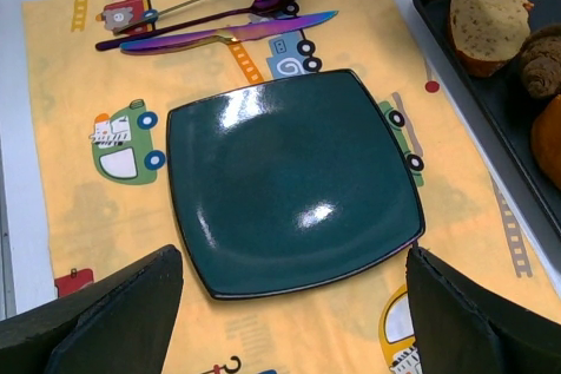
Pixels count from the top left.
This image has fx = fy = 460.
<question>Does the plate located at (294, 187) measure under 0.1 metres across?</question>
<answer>Nope</answer>
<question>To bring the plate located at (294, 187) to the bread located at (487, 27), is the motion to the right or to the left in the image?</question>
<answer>Right</answer>
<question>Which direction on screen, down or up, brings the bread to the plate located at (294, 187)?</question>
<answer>Down</answer>
